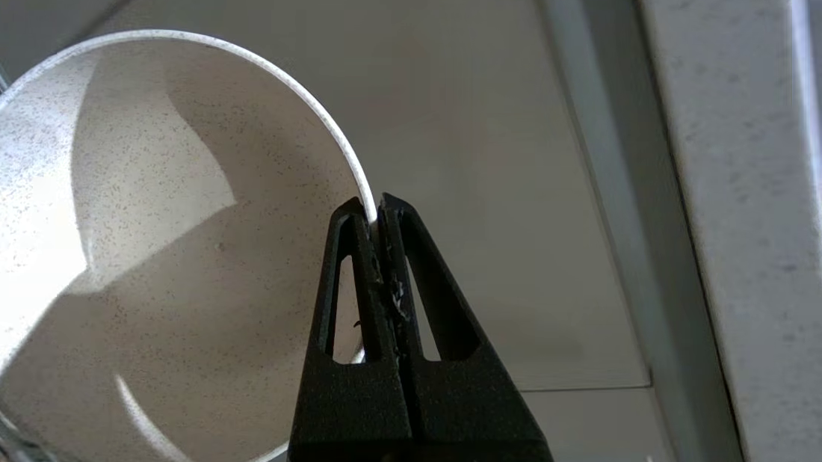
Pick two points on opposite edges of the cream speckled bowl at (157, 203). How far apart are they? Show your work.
Real size ≈ 12.9 cm
Edges: (64, 456), (219, 40)
Size in the image = √((219 - 64)² + (456 - 40)²) = 444 px
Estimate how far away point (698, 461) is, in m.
0.29
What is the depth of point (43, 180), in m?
0.16
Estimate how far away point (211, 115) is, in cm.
16.1
